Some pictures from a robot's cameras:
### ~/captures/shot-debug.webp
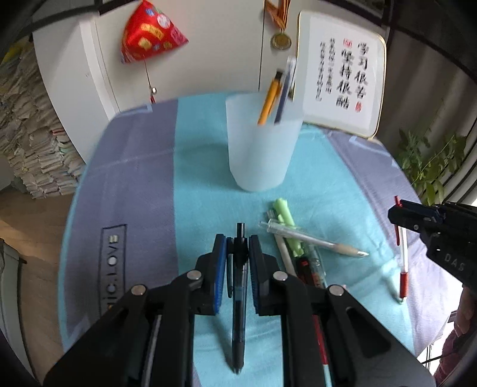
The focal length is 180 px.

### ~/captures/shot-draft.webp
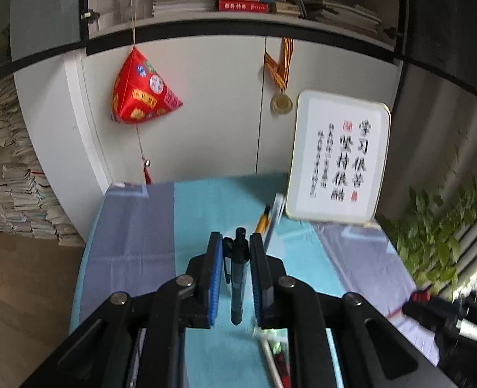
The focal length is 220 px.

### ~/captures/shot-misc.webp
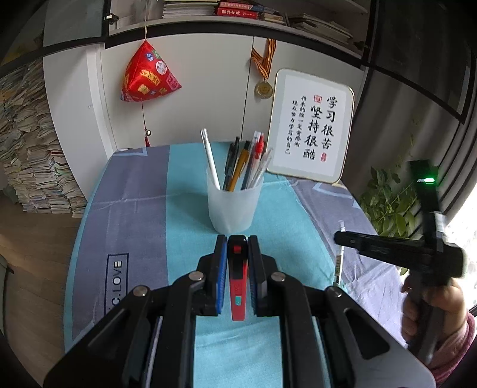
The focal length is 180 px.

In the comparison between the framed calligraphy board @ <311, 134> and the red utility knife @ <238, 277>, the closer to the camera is the red utility knife.
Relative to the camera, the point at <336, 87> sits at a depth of 321 millimetres.
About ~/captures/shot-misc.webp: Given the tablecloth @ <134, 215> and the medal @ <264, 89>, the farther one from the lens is the medal.
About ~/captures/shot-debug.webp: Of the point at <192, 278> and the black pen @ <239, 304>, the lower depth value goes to the point at <192, 278>.
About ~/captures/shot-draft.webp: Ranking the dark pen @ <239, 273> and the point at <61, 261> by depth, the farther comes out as the point at <61, 261>.
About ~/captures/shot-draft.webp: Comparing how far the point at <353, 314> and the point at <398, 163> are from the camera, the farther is the point at <398, 163>.
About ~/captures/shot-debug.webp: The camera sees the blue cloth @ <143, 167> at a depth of 236 millimetres.
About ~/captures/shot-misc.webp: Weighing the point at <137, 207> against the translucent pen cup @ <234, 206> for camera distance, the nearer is the translucent pen cup @ <234, 206>.
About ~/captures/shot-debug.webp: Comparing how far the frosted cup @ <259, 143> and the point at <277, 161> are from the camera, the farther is the point at <277, 161>.
